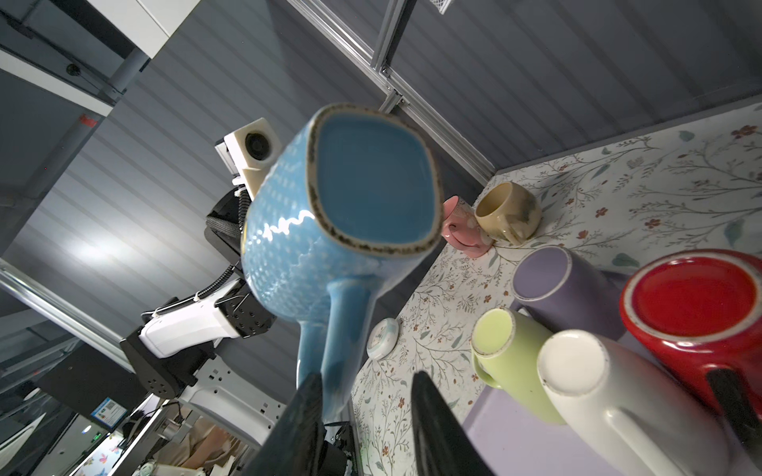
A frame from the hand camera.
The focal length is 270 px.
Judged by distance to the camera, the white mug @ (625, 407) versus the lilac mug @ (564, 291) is closer.
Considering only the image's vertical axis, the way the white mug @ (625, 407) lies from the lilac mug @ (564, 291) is down.
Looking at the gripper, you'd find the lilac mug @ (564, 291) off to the right in this shot.
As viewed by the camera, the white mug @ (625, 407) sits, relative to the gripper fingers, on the right.
